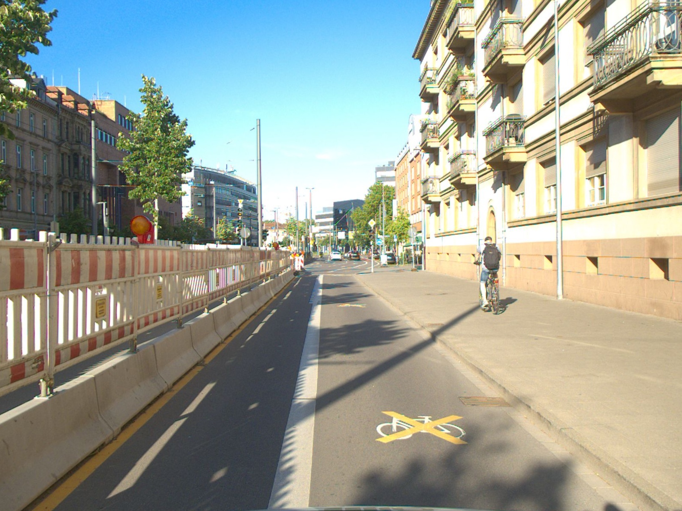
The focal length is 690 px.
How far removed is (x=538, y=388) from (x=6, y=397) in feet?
17.8

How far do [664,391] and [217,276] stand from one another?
24.9 feet

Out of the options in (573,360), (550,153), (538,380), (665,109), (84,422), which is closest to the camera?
(84,422)

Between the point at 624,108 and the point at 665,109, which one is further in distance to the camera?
the point at 624,108

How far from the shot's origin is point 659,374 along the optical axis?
793 cm

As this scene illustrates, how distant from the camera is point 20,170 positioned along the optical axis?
210ft

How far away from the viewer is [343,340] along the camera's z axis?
12.1 metres

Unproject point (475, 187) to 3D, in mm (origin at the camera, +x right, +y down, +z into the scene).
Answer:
(6282, -3044, 32246)

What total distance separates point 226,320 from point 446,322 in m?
4.65

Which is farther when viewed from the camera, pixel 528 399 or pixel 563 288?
pixel 563 288

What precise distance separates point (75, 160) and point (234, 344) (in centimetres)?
7264

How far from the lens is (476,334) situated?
485 inches

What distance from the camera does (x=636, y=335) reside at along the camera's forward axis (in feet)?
36.7

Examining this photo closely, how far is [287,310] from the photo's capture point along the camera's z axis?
59.3ft

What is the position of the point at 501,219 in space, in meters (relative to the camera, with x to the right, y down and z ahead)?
(6.35, -1.38, 27.19)

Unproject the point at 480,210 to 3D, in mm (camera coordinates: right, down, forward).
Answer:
(6284, -1930, 30973)

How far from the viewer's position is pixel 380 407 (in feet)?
23.0

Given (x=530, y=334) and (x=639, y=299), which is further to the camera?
(x=639, y=299)

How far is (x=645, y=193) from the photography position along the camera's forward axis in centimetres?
1492

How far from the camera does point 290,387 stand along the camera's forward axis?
312 inches

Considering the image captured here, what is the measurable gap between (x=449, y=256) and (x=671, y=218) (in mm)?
26747

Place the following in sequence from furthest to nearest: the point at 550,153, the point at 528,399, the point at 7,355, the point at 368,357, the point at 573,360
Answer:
the point at 550,153 → the point at 368,357 → the point at 573,360 → the point at 528,399 → the point at 7,355

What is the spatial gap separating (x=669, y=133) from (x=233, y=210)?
33385 mm
